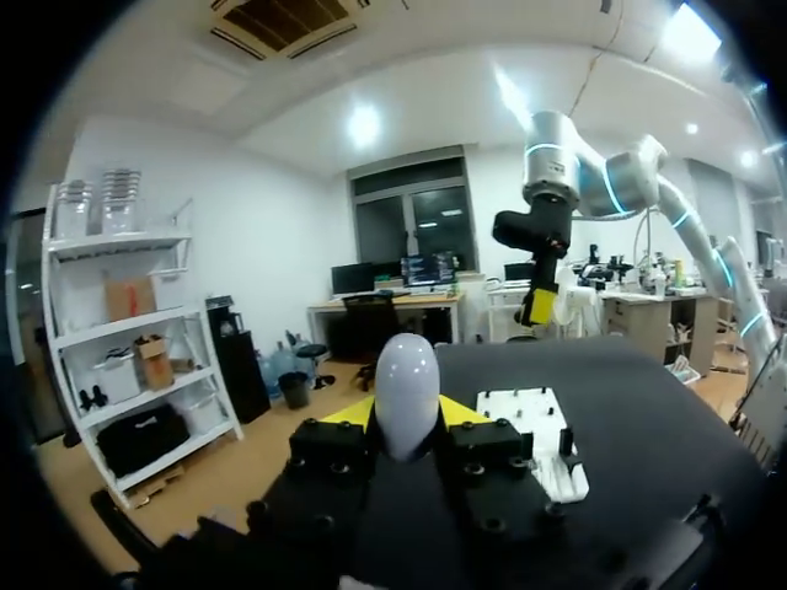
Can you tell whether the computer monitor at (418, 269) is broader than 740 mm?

No

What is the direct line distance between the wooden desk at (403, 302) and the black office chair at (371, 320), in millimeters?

353 mm

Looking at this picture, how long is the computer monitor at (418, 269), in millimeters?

534 mm

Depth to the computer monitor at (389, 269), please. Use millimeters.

3424 mm

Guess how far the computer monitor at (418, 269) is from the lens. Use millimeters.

2652 mm

